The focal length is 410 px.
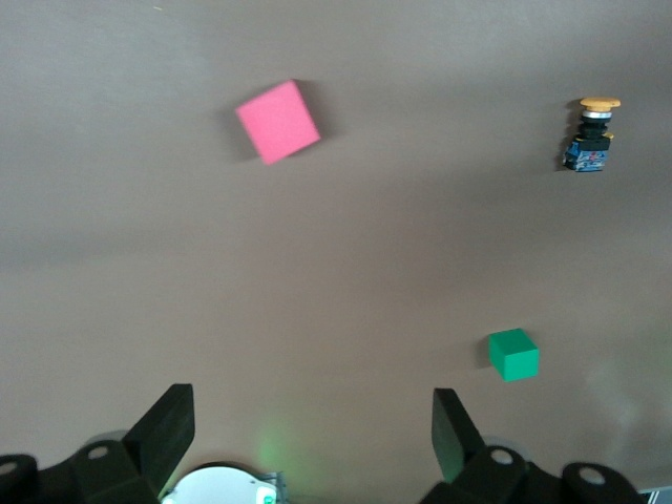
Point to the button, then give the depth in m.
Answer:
(591, 137), 0.463 m

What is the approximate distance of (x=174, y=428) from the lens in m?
0.134

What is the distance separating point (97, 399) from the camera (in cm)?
57.9

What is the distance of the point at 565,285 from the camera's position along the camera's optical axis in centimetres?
57.8

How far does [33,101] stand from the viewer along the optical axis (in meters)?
0.412

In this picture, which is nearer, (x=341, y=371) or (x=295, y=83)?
(x=295, y=83)

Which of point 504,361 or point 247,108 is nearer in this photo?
point 247,108

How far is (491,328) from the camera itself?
598 mm

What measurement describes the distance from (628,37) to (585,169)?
14.5 cm

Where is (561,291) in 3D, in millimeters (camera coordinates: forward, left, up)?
(582, -319, -50)

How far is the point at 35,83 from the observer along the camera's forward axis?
0.406 m

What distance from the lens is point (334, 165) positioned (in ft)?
1.549

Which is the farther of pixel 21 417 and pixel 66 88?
pixel 21 417

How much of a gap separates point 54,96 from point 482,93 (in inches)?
17.91

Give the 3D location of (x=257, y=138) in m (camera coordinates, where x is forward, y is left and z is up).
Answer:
(0.392, 0.079, 0.114)

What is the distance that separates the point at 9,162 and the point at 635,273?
807 mm

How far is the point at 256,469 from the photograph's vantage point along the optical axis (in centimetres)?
67.2

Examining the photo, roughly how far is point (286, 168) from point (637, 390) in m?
0.693
